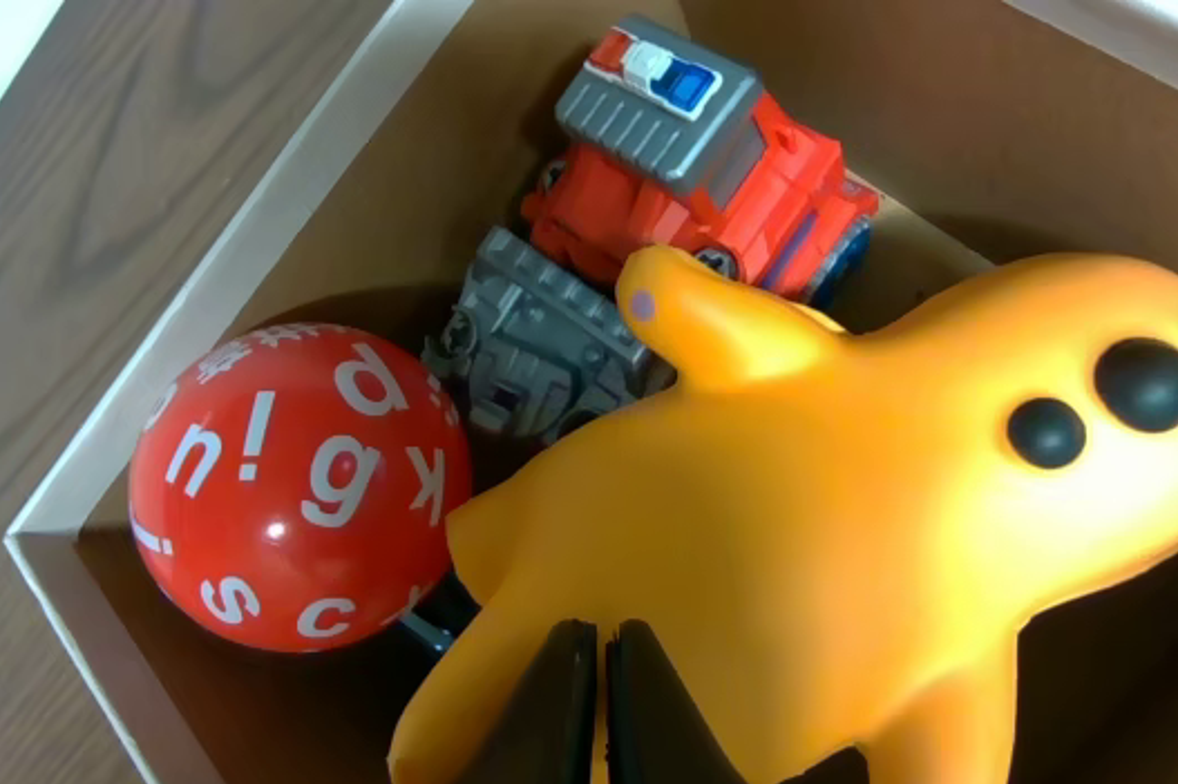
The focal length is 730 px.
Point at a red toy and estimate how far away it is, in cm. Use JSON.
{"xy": [696, 170], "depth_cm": 12.8}
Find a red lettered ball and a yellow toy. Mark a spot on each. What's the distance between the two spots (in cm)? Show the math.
Red lettered ball: at (302, 454), depth ≈ 12.1 cm
Yellow toy: at (884, 488), depth ≈ 10.8 cm
Difference in the image plane ≈ 9.2 cm
Depth difference = 12.1 - 10.8 = 1.3 cm
Straight-line distance = sqrt(difference in the image plane^2 + depth difference^2) = sqrt(9.2^2 + 1.3^2) = 9.3 cm
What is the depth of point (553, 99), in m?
0.169
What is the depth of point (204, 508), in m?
0.119
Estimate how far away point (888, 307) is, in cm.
18.7
